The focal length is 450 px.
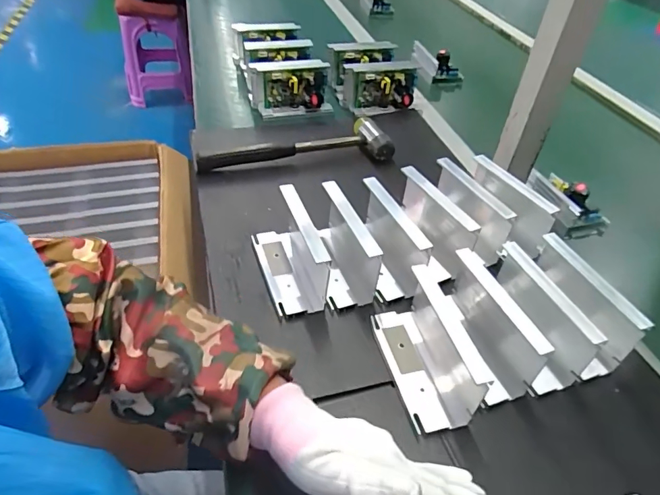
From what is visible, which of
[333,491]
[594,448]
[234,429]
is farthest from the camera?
[594,448]

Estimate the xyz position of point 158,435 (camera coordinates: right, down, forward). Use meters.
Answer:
(-0.279, 0.306, 0.734)

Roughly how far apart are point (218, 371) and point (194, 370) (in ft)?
0.06

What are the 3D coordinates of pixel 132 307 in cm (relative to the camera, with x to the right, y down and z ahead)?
(-14.6, 4.5, 33.4)

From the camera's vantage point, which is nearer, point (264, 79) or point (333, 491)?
point (333, 491)

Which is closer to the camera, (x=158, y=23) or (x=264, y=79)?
(x=264, y=79)

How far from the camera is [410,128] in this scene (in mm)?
790

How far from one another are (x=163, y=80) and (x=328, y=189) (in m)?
2.11

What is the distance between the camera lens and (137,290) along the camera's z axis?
34.1 cm

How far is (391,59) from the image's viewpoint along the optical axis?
83.8 cm

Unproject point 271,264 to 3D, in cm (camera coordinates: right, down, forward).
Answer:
(-6.7, 1.9, 52.3)

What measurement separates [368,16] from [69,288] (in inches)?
49.92

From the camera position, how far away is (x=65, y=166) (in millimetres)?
899

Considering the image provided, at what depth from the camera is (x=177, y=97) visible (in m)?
2.38

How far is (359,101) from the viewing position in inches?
32.24

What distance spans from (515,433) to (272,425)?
228mm

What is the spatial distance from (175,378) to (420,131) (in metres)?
0.60

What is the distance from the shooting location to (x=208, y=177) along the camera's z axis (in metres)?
0.65

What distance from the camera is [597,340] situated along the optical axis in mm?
384

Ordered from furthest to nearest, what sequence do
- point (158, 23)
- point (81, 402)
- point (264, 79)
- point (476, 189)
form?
point (158, 23)
point (264, 79)
point (476, 189)
point (81, 402)

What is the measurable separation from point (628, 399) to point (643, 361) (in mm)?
50

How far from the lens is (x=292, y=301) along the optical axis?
18.96 inches
